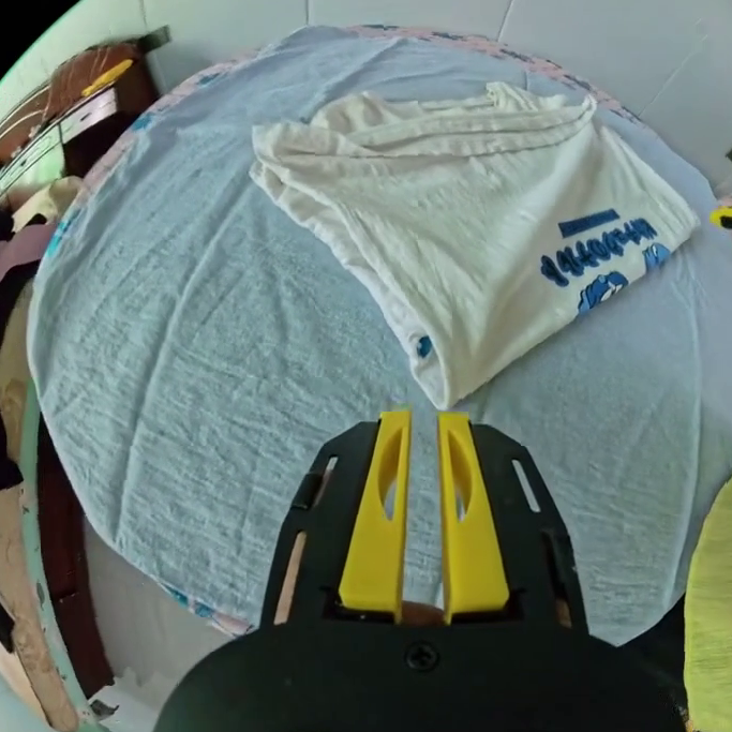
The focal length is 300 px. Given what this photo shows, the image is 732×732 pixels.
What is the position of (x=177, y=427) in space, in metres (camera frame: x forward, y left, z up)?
(0.206, 0.145, -0.039)

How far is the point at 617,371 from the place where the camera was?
21.2 centimetres

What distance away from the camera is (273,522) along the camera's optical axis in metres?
0.183

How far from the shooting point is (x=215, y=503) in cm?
18.8

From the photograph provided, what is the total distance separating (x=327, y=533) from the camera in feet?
0.228

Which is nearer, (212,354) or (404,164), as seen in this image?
(212,354)

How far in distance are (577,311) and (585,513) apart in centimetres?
17.6

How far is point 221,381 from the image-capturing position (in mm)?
215

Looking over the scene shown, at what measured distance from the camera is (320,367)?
0.713 ft

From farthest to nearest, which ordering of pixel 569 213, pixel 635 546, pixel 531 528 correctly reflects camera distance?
1. pixel 569 213
2. pixel 635 546
3. pixel 531 528

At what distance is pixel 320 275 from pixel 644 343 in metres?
0.315

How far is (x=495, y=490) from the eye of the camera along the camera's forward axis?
7.5 cm

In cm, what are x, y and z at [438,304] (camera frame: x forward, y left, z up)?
(22.0, -5.3, 4.6)

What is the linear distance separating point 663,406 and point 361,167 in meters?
0.381

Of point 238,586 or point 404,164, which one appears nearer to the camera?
point 238,586

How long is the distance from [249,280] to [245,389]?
0.301 feet

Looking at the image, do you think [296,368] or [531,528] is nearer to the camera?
[531,528]

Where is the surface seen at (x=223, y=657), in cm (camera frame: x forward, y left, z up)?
(3.8, 3.2, -5.5)

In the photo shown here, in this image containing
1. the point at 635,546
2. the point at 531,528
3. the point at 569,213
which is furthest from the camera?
the point at 569,213

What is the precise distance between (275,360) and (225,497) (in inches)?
4.07

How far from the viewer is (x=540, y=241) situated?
0.247 meters

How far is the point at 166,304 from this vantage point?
0.780 feet

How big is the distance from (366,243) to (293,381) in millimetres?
120
